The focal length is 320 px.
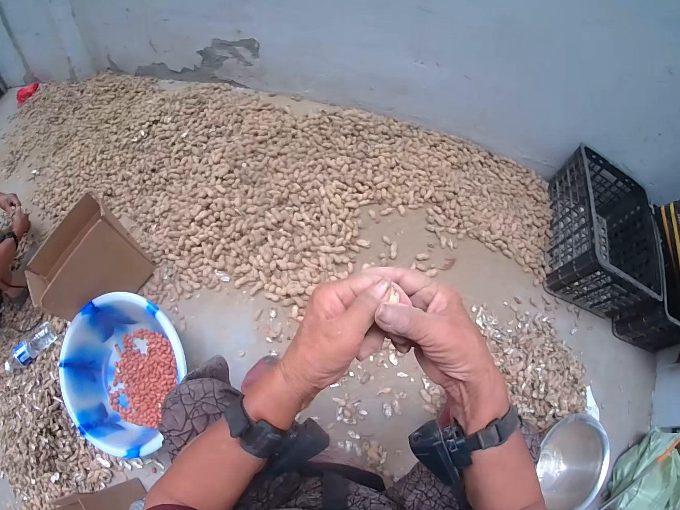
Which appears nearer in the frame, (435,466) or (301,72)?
(435,466)

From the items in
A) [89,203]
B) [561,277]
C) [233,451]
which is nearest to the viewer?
[233,451]

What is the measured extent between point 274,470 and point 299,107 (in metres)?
1.007

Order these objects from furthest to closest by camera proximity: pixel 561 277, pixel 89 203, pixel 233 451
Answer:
pixel 561 277 → pixel 89 203 → pixel 233 451

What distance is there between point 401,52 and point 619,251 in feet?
3.142

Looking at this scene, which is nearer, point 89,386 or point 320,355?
point 320,355

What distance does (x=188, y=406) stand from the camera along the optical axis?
0.265 meters

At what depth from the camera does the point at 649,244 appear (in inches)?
23.25

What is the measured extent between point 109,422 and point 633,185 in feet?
5.317

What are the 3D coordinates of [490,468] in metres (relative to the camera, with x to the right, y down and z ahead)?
(0.138, 0.193, 0.219)

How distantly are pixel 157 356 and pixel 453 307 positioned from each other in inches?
26.68

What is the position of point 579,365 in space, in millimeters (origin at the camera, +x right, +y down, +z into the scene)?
(677, 302, 674)

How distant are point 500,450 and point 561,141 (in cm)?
93.7

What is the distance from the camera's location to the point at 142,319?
64.2 centimetres

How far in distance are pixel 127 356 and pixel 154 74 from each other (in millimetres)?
1146

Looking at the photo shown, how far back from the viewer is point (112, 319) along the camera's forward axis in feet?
2.092

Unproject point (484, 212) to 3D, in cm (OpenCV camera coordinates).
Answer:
(41.9, -12.8, 85.8)

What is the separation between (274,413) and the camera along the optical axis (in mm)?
229

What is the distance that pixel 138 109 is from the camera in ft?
2.936

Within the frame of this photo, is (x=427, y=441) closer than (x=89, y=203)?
Yes

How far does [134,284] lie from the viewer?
26.70 inches

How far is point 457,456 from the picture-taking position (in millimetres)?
224

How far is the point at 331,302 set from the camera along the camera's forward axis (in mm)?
249
